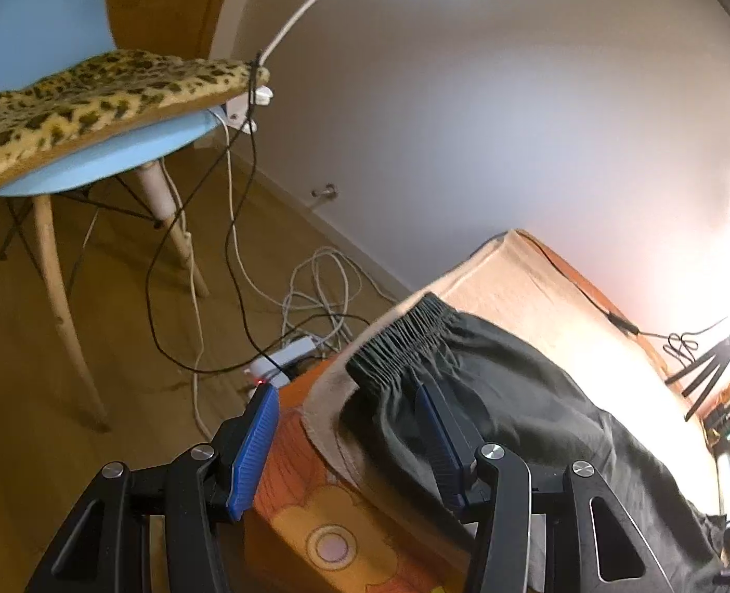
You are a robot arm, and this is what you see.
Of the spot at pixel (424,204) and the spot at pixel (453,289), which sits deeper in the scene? That's the spot at pixel (424,204).
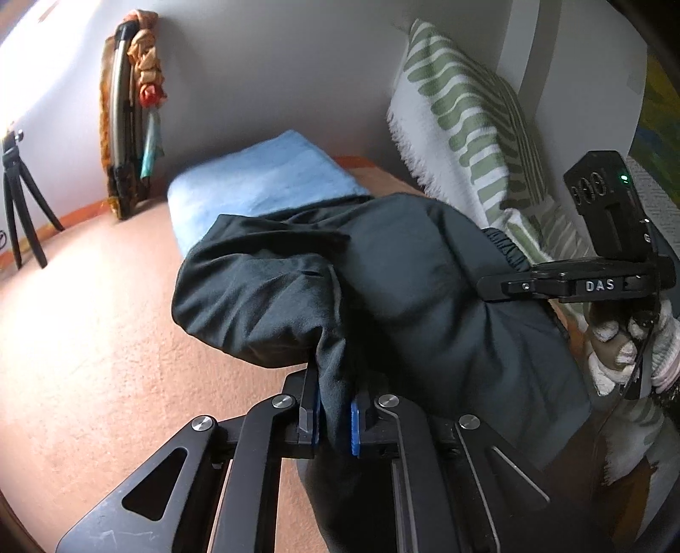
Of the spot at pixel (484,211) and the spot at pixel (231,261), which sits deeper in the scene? That's the spot at pixel (484,211).
